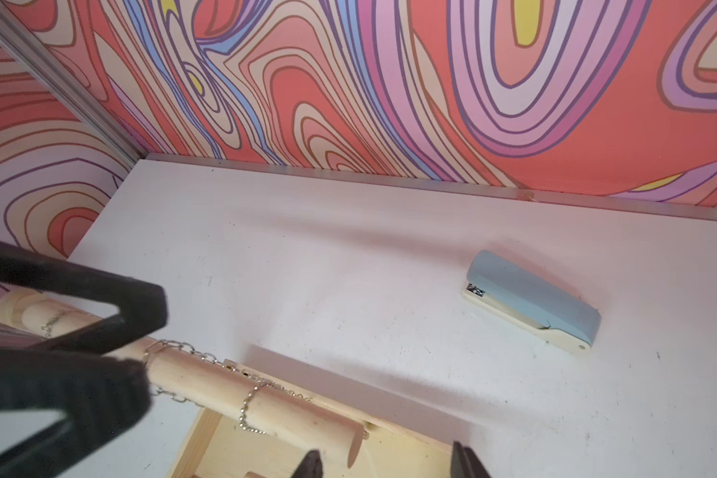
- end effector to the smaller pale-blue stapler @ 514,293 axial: 24.6 centimetres
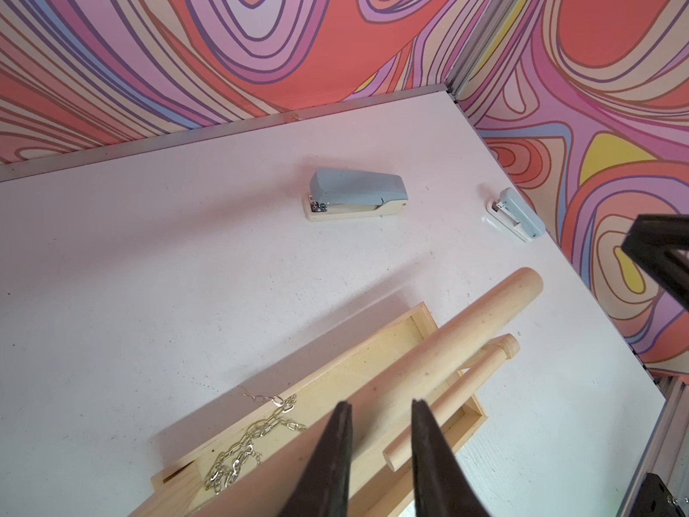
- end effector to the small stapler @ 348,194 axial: 30.7 centimetres
